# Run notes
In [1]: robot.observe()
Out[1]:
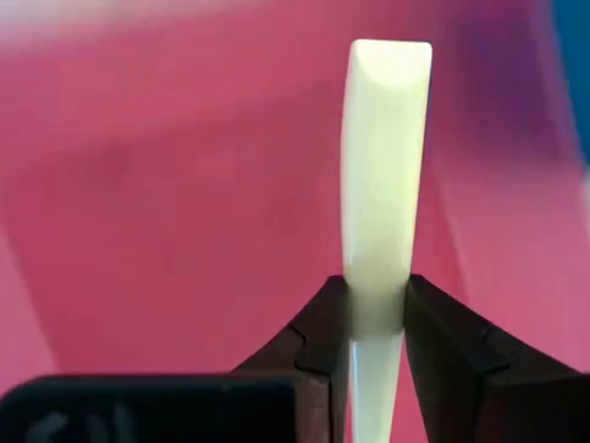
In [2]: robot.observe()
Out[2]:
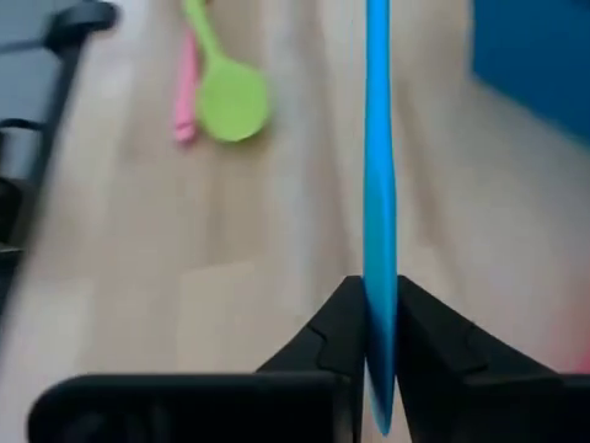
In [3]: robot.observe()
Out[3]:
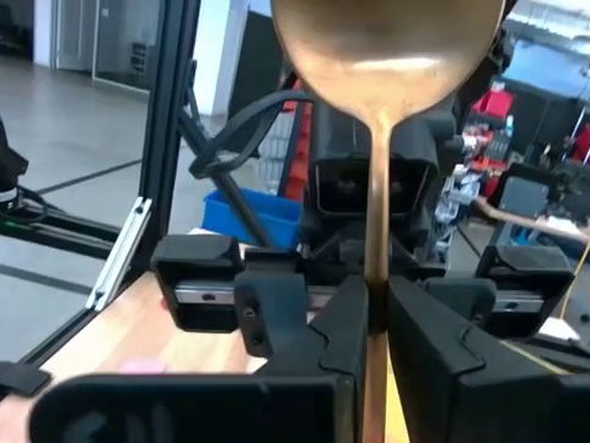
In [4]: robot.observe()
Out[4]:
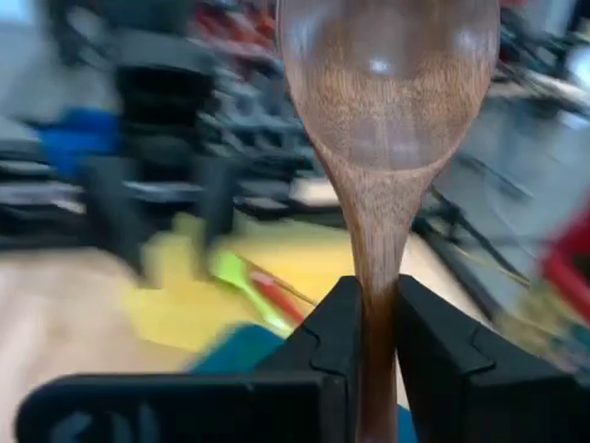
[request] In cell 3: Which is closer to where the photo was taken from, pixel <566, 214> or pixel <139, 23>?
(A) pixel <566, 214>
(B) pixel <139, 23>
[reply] A
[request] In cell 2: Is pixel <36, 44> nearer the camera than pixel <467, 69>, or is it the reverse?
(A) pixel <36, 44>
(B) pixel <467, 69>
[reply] B
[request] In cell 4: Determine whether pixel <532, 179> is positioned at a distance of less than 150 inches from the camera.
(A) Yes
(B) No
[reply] A
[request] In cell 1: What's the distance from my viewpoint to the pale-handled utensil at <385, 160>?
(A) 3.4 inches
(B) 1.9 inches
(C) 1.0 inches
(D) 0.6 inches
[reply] A
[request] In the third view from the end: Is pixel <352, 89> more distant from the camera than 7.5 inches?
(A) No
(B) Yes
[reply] B
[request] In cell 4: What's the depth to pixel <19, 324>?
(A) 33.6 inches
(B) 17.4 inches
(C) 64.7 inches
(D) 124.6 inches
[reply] B
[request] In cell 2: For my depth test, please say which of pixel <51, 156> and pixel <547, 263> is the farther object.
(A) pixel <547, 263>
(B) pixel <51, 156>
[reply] B
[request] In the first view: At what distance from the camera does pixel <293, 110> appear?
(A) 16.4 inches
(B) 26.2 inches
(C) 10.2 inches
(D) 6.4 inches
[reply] D
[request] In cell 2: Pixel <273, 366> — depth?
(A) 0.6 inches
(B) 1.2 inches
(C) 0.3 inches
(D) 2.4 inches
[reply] D
